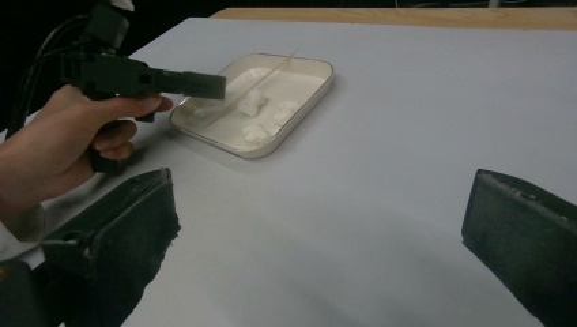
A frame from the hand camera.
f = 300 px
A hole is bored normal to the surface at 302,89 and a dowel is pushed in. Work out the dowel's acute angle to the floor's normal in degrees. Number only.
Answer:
1
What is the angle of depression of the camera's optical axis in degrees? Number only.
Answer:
45
